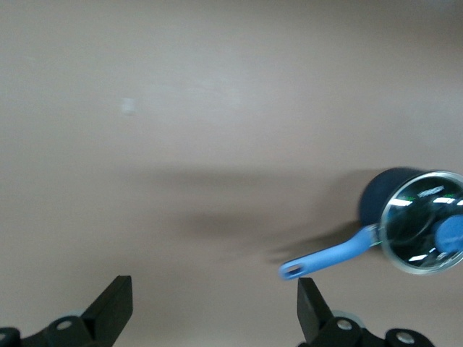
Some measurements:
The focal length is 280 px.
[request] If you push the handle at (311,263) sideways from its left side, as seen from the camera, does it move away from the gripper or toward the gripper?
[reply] Away from the gripper
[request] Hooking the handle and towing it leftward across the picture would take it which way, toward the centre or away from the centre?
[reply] Toward the centre
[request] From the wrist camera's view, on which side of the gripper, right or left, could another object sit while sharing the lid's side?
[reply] Right
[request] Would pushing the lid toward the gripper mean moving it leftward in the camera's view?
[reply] Yes
